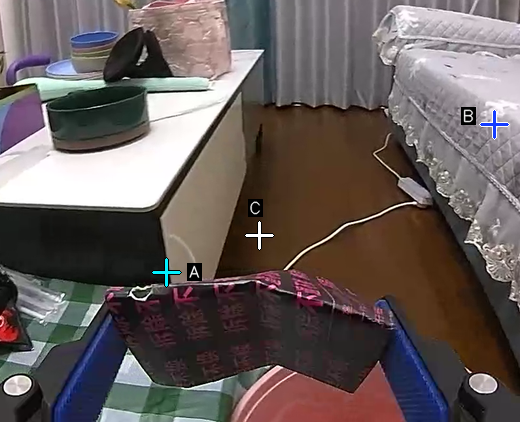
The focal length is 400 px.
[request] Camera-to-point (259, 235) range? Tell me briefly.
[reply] 106.6 centimeters or so.
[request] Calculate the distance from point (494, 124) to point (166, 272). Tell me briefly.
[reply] Looks like 66.8 centimeters.
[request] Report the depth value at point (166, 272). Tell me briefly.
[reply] Somewhere near 39.4 centimeters.
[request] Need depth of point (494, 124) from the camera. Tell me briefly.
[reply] Looks like 68.3 centimeters.
